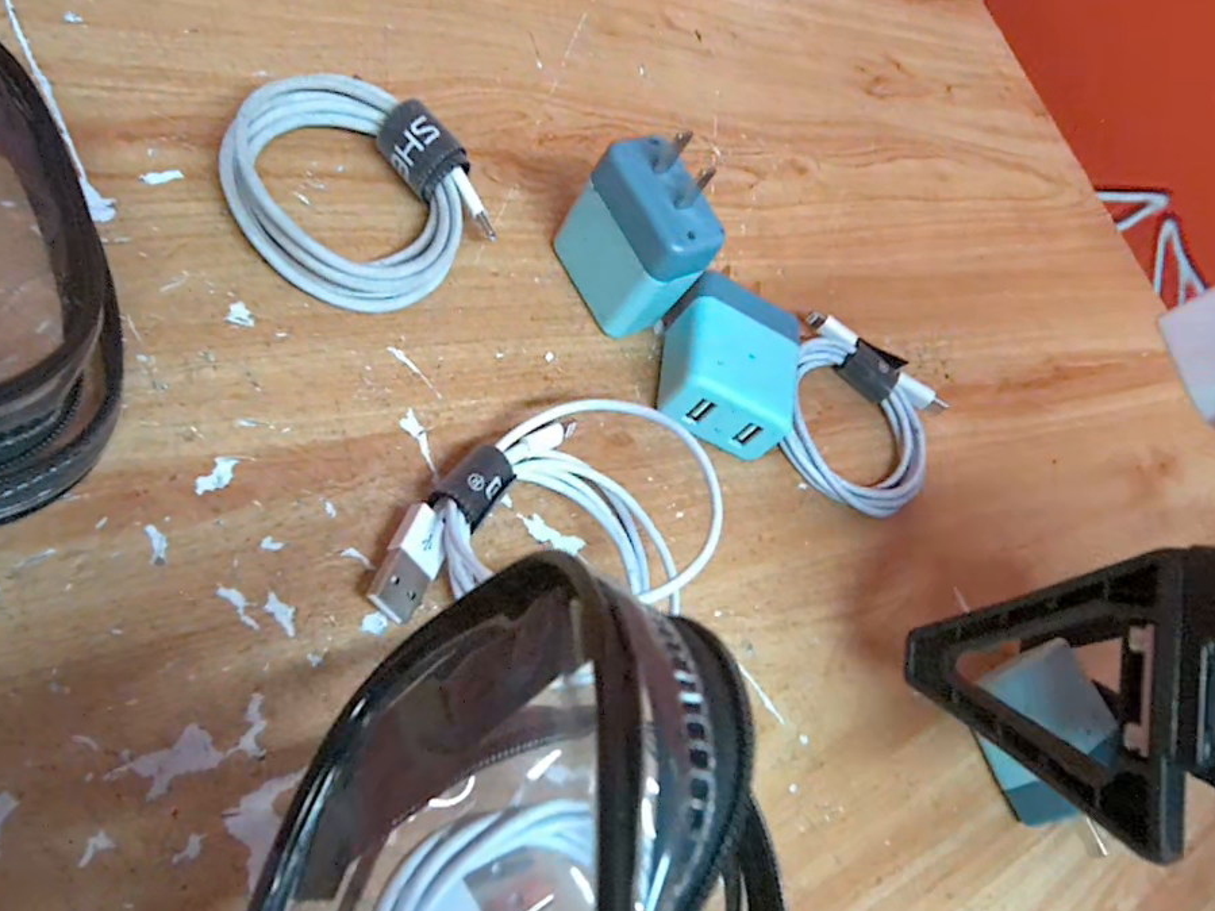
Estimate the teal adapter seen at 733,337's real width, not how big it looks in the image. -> 0.047 metres.
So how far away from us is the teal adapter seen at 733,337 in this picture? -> 0.292 metres.
